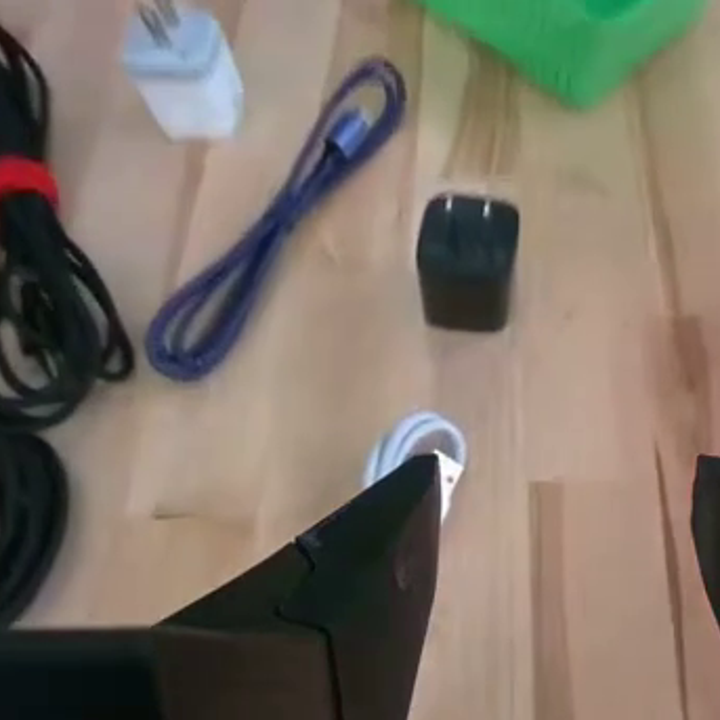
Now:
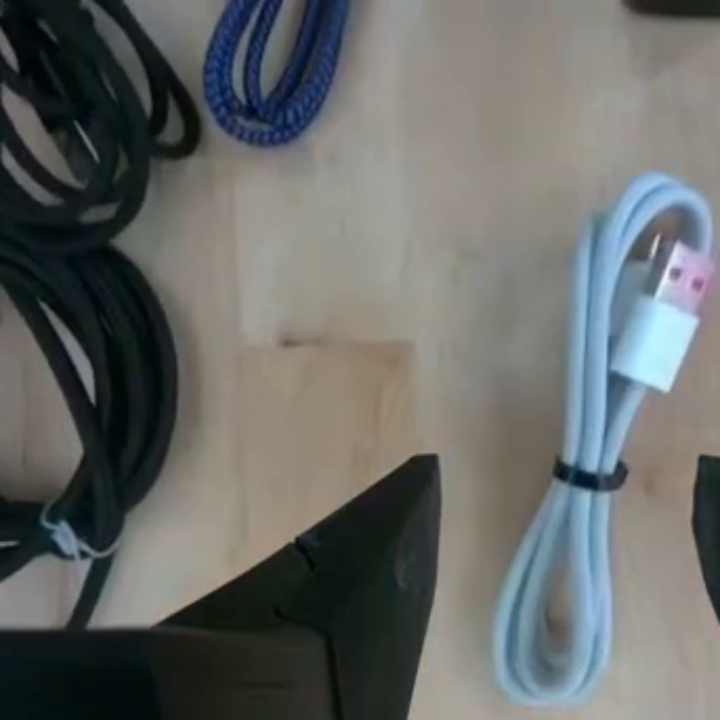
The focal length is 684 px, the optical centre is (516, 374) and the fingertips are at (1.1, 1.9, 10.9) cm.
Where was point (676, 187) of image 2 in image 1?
[442, 420]
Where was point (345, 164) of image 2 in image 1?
[229, 400]
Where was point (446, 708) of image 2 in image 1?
out of view
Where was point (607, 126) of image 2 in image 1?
[409, 389]
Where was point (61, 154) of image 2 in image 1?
[29, 369]
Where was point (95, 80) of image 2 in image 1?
[72, 326]
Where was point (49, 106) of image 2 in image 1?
[34, 337]
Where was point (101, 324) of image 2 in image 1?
[20, 485]
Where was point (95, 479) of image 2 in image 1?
out of view
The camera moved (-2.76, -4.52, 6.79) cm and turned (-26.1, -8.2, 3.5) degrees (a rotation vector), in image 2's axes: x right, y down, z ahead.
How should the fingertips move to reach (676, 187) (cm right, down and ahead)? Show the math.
In image 1: (442, 420)
Lens distortion: small
Without the rotation = (442, 420) rotated by (26.1, 8.2, -3.5) degrees = (533, 96)
Parallax in x = 533 - 676 = -143 px
Pixels from centre = 533 - 516 = 17 px
Depth = (focal length × move right - pixels from centre × move ahead) / parallax = (684 × (-2.76) - 17 × 6.79) / (-143) = (-1887.84 - 115.43) / (-143) = -2003.27 / (-143) = 14.0 cm
Right of the camera = (x - centre x) × depth / focal length = (676 - 516) × 14.0 / 684 = 3.3 cm
Down from the camera = (y - centre y) × depth / focal length = (187 - 374) × 14.0 / 684 = -3.8 cm
Offset = (right, down, depth) - fingertips = (3.3, -3.8, 14.0) - (1.1, 1.9, 10.9) = (2.2, -5.7, 3.1) cm
Between the fingers? no
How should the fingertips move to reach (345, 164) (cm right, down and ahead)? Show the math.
In image 1: (229, 400)
Lens distortion: small
Without the rotation = (229, 400) rotated by (26.1, 8.2, -3.5) degrees = (313, 93)
Parallax in y = 93 - 164 = -71 px
Pixels from centre = 93 - 374 = -281 px
Depth = (focal length × move down - pixels from centre × move ahead) / parallax = (684 × (-4.52) - (-281) × 6.79) / (-71) = (-3091.68 - (-1907.99)) / (-71) = -1183.69 / (-71) = 16.7 cm
Right of the camera = (x - centre x) × depth / focal length = (345 - 516) × 16.7 / 684 = -4.2 cm
Down from the camera = (y - centre y) × depth / focal length = (164 - 374) × 16.7 / 684 = -5.1 cm
Offset = (right, down, depth) - fingertips = (-4.2, -5.1, 16.7) - (1.1, 1.9, 10.9) = (-5.3, -7.0, 5.8) cm
Between the fingers? no
